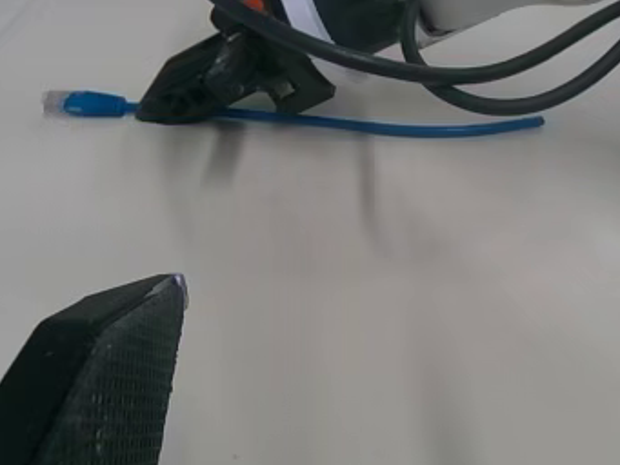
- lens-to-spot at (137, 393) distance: 3 in
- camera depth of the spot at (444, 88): 10 in
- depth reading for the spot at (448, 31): 12 in
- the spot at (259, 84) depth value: 13 in
